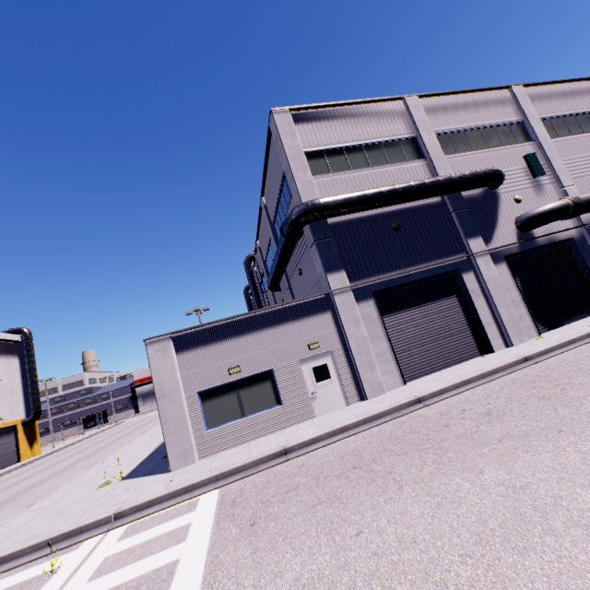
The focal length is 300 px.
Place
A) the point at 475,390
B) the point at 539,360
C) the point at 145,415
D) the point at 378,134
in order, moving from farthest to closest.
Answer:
the point at 145,415 → the point at 378,134 → the point at 539,360 → the point at 475,390

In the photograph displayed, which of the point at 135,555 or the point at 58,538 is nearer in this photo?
the point at 135,555

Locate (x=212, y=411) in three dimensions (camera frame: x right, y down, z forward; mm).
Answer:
(-3258, 4605, 11648)

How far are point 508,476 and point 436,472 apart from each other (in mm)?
1225

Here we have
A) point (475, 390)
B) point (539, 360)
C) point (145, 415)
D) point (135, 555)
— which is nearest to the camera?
point (135, 555)

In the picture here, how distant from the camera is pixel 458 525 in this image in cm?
423

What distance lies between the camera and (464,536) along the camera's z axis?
398 centimetres

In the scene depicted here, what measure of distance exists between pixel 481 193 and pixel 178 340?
1766 cm

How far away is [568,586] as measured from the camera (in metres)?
2.96

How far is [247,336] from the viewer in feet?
40.9

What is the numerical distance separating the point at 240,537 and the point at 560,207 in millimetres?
20060

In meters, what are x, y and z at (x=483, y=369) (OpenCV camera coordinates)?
(7.48, 2.94, 11.70)

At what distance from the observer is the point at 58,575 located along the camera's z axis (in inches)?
247

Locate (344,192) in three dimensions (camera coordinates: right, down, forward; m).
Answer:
(2.52, -5.25, 15.07)

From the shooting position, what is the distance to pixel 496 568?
3389 millimetres

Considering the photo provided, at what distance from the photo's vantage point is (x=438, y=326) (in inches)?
569

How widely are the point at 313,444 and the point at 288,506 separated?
11.0 ft

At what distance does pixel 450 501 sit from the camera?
4.81m

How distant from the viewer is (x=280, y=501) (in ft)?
21.5

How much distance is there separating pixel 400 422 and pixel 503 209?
46.7 feet

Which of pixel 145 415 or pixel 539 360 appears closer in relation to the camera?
pixel 539 360

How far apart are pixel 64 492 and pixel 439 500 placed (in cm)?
1528

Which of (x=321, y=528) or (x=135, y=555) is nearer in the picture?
(x=321, y=528)
